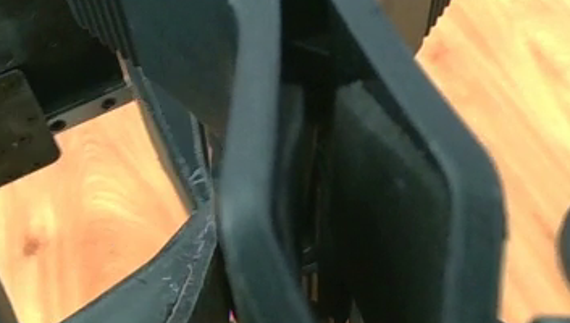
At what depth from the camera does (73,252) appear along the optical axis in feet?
1.571

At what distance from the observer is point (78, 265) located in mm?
472

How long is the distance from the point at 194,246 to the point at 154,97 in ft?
0.333

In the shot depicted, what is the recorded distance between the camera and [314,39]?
89mm

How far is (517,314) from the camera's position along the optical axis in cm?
42.0

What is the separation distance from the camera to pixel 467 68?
560 mm

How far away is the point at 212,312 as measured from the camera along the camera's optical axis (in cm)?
10.4

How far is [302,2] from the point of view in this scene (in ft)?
0.288

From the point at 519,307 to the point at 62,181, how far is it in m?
0.334

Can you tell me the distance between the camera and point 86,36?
0.227 meters

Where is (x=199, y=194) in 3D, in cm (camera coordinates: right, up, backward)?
(-2.6, -1.0, -21.0)

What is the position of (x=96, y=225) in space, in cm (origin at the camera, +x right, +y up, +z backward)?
(-13.4, -4.5, -49.2)

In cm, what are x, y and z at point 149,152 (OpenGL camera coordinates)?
(-10.4, 0.7, -53.2)

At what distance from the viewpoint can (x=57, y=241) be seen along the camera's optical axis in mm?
487
